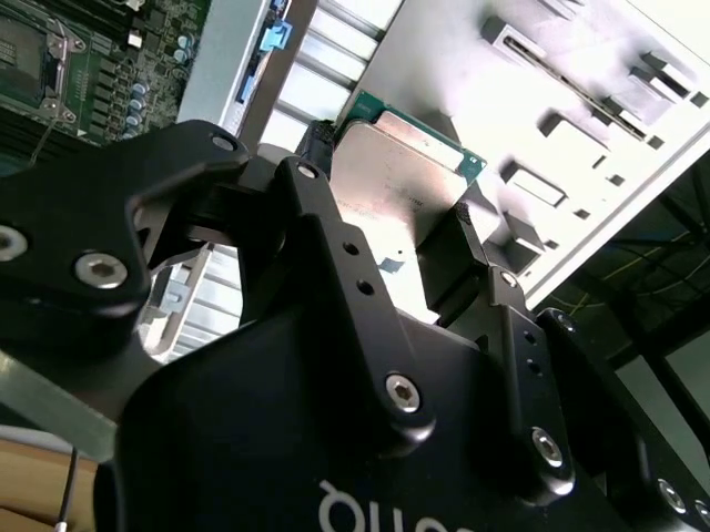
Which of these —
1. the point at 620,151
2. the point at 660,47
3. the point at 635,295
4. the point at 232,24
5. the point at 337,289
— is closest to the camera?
the point at 337,289

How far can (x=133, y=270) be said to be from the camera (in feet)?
0.216

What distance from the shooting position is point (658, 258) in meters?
1.452

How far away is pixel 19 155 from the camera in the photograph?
1.132ft

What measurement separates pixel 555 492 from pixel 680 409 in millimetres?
1438

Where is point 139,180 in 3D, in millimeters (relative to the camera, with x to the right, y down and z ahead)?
(-40, -16, 82)

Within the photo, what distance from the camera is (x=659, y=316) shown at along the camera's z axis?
1.617m

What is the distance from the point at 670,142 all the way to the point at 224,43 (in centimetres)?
36.9

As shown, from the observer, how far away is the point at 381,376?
67 millimetres

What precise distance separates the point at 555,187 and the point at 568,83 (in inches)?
3.32

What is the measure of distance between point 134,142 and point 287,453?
7.0cm

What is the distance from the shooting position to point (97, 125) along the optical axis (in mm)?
327

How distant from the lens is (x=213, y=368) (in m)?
0.065

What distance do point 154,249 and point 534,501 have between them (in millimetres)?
89

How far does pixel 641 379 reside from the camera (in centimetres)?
166.6

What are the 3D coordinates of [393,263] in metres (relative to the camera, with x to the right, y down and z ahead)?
(0.015, 0.000, 0.164)

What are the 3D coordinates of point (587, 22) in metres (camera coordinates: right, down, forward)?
(0.161, -0.166, 0.298)

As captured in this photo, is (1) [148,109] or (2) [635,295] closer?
(1) [148,109]

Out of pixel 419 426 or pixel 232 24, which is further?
pixel 232 24

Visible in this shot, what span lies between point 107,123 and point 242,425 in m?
0.342

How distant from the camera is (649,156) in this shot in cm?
36.7

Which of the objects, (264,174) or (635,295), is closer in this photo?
(264,174)

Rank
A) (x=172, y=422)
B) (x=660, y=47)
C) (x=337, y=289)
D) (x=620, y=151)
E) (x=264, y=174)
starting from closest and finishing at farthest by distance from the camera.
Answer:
(x=172, y=422), (x=337, y=289), (x=264, y=174), (x=660, y=47), (x=620, y=151)
